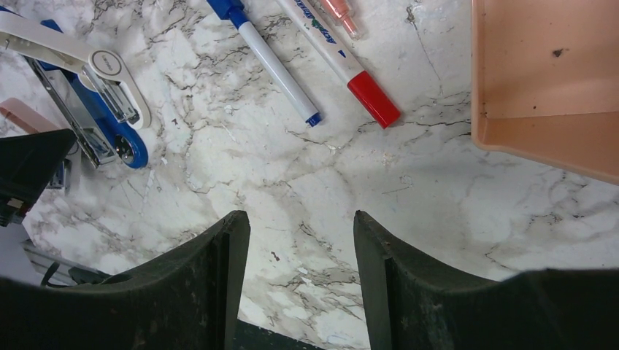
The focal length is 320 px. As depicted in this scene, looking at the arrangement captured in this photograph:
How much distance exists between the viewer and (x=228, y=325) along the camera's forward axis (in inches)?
4.43

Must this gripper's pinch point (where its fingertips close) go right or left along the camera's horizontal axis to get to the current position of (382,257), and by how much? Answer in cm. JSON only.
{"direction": "right", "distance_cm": 2.5}

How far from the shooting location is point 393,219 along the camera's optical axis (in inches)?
7.61

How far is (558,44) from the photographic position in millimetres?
124

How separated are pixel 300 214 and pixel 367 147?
7.5 centimetres

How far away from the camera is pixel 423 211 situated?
0.181m

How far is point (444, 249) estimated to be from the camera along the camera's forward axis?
0.606ft

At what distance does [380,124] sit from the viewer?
166 mm

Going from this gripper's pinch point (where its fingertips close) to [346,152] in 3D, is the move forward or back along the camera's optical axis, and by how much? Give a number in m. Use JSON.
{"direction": "forward", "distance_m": 0.042}

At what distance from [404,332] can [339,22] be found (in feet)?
0.461

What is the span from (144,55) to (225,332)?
8.84 inches

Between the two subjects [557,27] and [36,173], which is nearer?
[557,27]

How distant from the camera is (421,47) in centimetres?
15.0

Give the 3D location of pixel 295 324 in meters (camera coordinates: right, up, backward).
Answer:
(-0.014, -0.134, -0.285)

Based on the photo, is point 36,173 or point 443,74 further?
point 36,173

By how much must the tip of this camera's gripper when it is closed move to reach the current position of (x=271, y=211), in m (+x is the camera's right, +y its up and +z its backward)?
(-0.025, -0.008, -0.094)

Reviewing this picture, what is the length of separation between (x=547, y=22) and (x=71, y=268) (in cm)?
64.8

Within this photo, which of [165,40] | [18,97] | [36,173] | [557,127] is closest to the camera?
[557,127]

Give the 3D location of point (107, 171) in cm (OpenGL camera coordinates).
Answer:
(-22.3, 0.6, -34.3)

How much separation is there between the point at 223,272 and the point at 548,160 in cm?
10.8

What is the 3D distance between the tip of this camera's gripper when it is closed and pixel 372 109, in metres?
0.066

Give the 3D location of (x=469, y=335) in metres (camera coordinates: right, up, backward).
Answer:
(0.023, -0.023, -0.046)

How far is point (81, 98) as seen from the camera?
0.886ft

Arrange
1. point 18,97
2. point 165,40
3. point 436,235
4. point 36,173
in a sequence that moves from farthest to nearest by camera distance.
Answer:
point 18,97 > point 36,173 > point 165,40 > point 436,235

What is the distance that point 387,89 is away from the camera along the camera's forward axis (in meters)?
0.165

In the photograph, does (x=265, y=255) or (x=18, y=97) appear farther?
(x=18, y=97)

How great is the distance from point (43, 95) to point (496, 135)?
0.438 m
